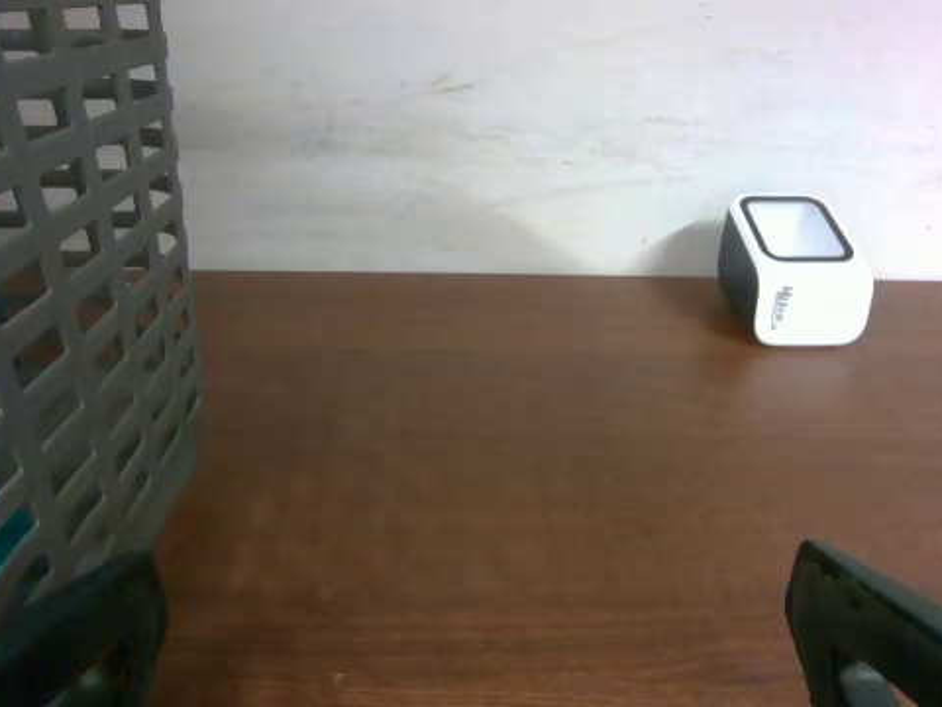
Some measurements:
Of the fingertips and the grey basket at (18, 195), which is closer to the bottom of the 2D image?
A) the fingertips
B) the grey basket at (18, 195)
A)
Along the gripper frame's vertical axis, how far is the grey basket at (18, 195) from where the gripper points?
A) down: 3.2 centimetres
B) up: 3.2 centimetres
B)
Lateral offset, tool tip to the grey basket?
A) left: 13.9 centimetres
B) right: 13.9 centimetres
A)
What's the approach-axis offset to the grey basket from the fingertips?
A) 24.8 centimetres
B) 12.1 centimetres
B)
